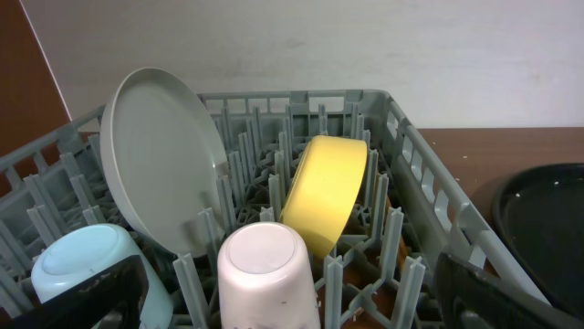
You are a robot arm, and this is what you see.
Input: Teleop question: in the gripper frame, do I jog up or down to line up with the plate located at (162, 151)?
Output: Down.
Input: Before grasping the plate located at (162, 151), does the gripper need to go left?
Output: Yes.
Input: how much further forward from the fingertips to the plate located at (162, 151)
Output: 0.194m.
